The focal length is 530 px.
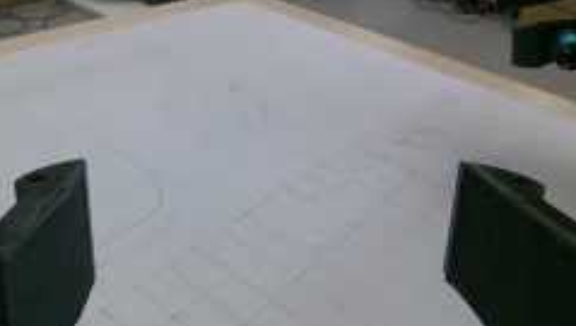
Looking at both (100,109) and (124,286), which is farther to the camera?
(100,109)

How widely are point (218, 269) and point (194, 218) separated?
0.128ft

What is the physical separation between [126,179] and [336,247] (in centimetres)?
12.4

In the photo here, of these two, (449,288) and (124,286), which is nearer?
(124,286)

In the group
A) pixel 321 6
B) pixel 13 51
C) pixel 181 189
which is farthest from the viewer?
pixel 321 6

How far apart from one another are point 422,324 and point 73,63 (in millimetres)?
325

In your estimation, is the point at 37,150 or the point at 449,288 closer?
the point at 449,288

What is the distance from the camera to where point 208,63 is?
1.484 feet

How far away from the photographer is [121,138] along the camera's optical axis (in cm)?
33.0

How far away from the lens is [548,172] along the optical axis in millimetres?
394

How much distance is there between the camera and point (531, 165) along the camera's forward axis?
1.306ft

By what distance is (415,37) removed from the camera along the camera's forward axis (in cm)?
286.3

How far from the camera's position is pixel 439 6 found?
3455mm

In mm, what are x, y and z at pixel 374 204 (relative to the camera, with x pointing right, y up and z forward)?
(50, -24, 322)

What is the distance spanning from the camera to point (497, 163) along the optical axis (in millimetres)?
392

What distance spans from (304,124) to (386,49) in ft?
0.827

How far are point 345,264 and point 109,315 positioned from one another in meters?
0.120

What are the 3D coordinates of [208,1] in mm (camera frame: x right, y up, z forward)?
(-98, 196, 629)

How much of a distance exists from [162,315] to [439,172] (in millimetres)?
220

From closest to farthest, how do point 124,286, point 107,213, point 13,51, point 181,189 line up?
point 124,286
point 107,213
point 181,189
point 13,51

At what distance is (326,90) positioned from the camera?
0.445 meters

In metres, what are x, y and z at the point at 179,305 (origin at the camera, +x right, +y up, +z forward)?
(-0.048, -0.063, 0.227)

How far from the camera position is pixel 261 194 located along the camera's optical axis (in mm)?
308
